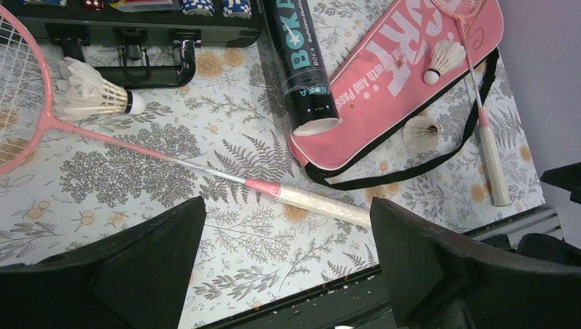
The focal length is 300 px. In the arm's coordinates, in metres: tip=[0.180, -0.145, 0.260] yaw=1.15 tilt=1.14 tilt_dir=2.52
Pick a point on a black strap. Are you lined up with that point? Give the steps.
Black strap: at (398, 176)
Going straight down, the gripper lands at: (209, 221)
Gap right in the image ≈ 0.314 m
Gap up in the image ≈ 0.084 m
Image right, in the arm's axes = (cos(yaw), sin(yaw)) = (cos(1.15), sin(1.15)) = (0.408, 0.913)
Image up, in the arm's axes = (-sin(yaw), cos(yaw)) = (-0.913, 0.408)
Move = gap right × image right + gap up × image up = 0.314 × (0.408, 0.913) + 0.084 × (-0.913, 0.408) = (0.051, 0.321) m
Target = tip + move = (0.180, -0.145) + (0.051, 0.321) = (0.231, 0.176) m
Distance to move = √(0.051² + 0.321²) = 0.325 m
Lined up (within 0.02 m)? 0.325 ≥ 0.02, so no
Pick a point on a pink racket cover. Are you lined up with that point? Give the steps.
Pink racket cover: at (380, 88)
Going straight down, the gripper lands at: (209, 221)
Gap right in the image ≈ 0.273 m
Gap up in the image ≈ 0.233 m
Image right, in the arm's axes = (cos(yaw), sin(yaw)) = (cos(1.15), sin(1.15)) = (0.408, 0.913)
Image up, in the arm's axes = (-sin(yaw), cos(yaw)) = (-0.913, 0.408)
Move = gap right × image right + gap up × image up = 0.273 × (0.408, 0.913) + 0.233 × (-0.913, 0.408) = (-0.101, 0.344) m
Target = tip + move = (0.180, -0.145) + (-0.101, 0.344) = (0.079, 0.199) m
Distance to move = √((-0.101)² + 0.344²) = 0.359 m
Lined up (within 0.02 m)? 0.359 ≥ 0.02, so no
